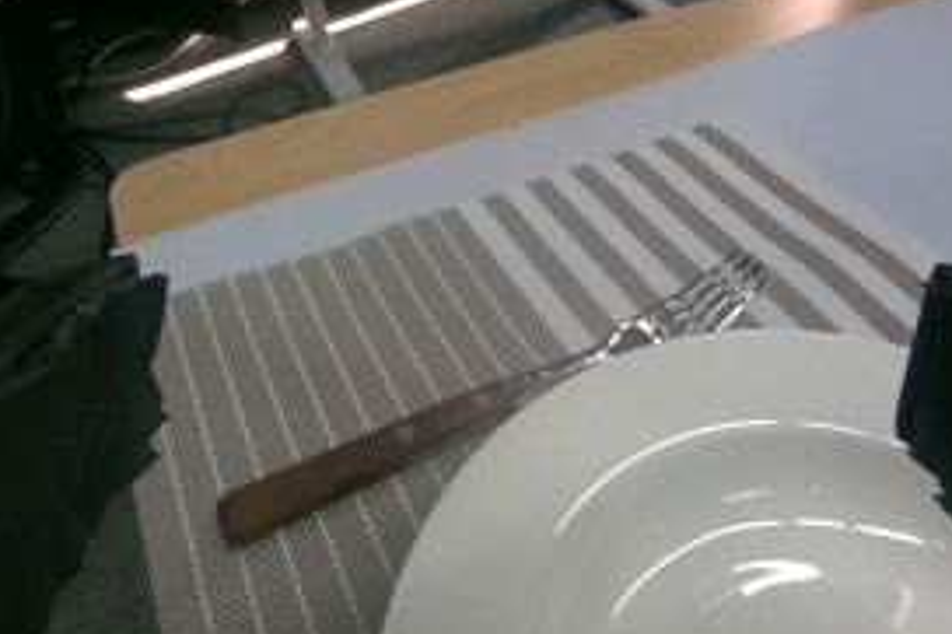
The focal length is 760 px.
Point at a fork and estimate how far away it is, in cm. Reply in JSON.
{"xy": [278, 499], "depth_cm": 22.9}
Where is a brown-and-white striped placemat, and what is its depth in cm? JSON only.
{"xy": [323, 341], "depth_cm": 28.3}
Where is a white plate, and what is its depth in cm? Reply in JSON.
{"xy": [687, 530], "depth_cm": 20.6}
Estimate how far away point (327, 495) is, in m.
0.231
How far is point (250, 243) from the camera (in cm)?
32.7
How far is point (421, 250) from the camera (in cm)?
31.6
